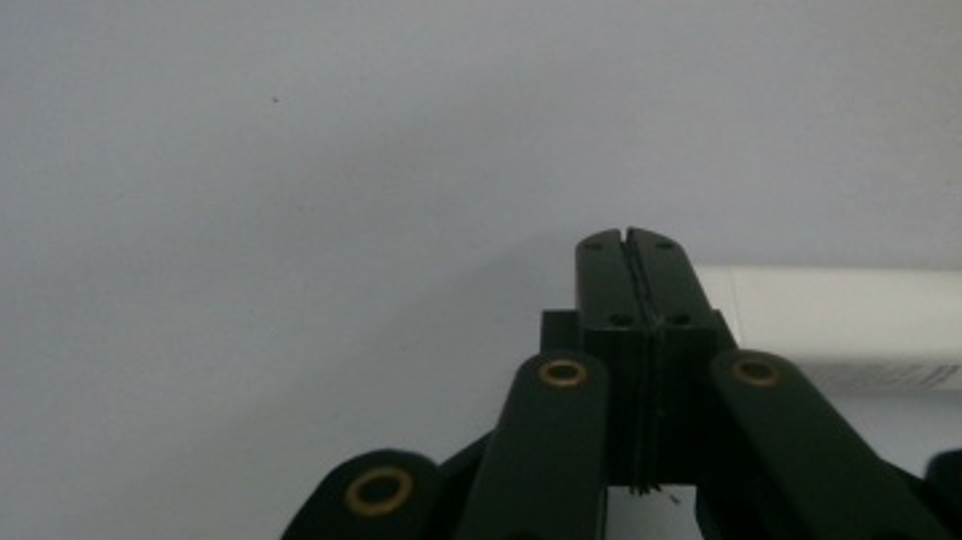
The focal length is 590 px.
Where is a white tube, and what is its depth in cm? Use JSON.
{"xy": [880, 329], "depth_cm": 11.5}
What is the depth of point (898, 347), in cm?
11.5
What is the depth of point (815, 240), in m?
0.140
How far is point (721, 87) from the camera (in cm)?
16.4
